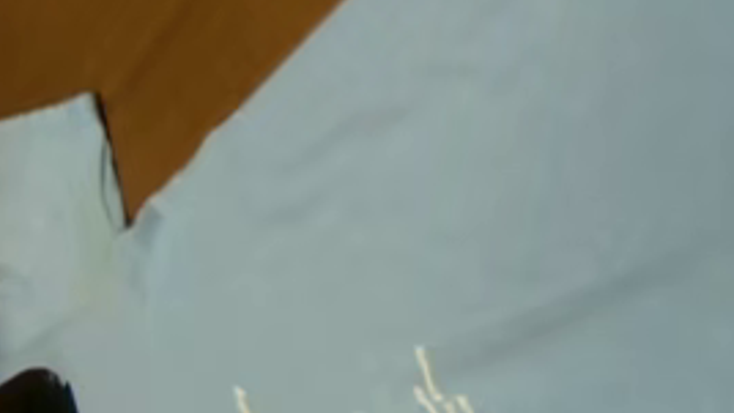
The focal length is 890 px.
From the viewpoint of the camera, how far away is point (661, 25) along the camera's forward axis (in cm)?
25.4

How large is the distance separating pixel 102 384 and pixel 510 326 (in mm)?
308

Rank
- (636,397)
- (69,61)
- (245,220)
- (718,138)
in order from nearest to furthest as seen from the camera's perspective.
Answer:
(718,138)
(636,397)
(245,220)
(69,61)

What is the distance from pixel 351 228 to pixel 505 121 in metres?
0.091

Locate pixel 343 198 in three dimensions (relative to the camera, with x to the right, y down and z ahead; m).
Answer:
(-0.009, -0.004, 0.365)

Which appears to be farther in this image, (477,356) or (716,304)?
(477,356)

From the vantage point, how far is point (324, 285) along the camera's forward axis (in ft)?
1.253

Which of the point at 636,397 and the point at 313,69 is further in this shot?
the point at 313,69

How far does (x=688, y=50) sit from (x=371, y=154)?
138mm

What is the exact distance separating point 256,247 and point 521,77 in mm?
169

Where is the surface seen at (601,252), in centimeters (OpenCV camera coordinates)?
(7.4, 1.4, 28.2)

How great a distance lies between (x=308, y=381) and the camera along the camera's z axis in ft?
1.308

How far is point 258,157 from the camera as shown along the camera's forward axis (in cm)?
40.3

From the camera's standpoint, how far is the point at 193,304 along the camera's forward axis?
18.05 inches

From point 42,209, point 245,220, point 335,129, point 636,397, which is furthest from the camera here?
point 42,209

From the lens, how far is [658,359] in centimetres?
27.4

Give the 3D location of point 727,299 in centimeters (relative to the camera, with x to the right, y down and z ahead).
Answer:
(10.3, 2.6, 25.4)

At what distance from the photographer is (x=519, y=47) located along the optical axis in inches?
11.47

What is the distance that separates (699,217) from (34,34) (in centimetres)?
43.5

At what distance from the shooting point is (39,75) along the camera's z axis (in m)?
0.549

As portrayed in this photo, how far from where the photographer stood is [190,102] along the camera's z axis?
435 millimetres

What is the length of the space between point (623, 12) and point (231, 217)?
22.3cm

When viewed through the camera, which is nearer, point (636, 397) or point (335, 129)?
point (636, 397)
